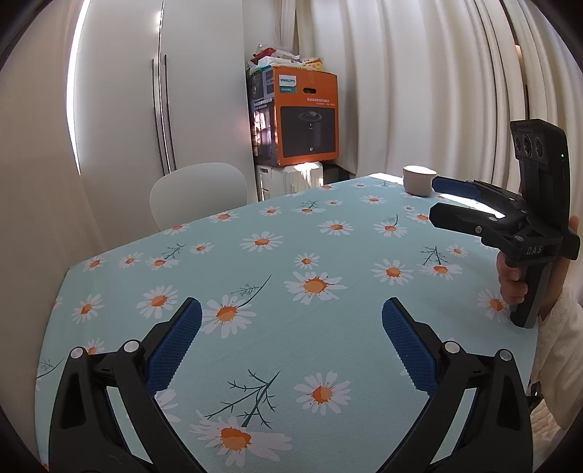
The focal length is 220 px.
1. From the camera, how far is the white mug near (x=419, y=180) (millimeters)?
511
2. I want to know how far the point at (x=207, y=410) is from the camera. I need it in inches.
5.0
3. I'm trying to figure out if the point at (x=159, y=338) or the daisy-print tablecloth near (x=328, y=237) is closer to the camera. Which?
point at (x=159, y=338)
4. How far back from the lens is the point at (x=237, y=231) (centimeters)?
40.5
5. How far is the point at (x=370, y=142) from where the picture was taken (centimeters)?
112.7
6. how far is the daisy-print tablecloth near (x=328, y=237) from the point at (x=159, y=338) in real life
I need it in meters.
0.321
